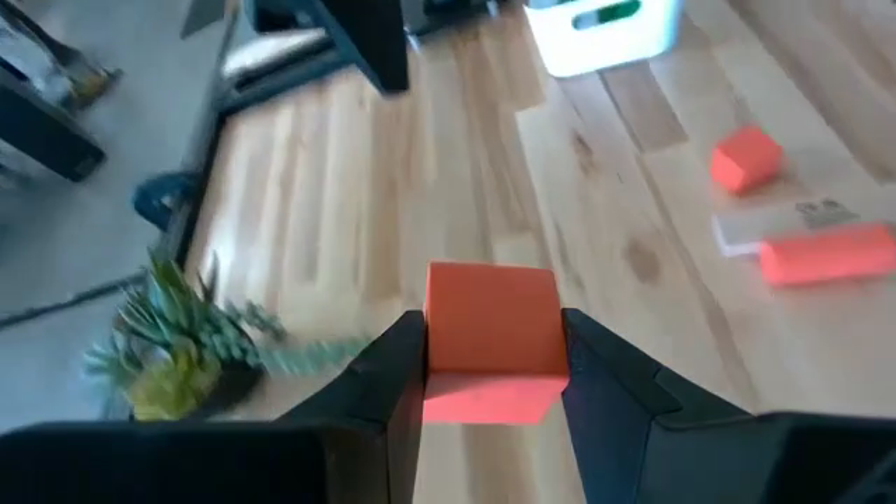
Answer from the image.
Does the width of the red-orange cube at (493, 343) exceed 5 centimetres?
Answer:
no
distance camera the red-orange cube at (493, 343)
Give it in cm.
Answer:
9.3
